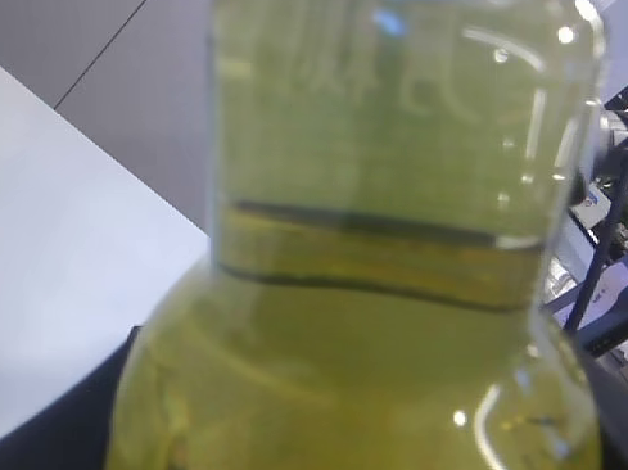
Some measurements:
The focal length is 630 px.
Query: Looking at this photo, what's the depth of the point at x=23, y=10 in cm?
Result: Its depth is about 107.1 cm.
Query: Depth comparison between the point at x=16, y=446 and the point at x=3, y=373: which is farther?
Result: The farther one is the point at x=3, y=373.
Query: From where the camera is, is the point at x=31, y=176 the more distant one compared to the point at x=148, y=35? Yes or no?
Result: No
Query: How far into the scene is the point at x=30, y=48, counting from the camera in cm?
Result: 110.9 cm from the camera.
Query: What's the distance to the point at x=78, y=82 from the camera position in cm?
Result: 115.8 cm, roughly.
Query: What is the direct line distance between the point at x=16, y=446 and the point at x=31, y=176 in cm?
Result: Roughly 57.4 cm.
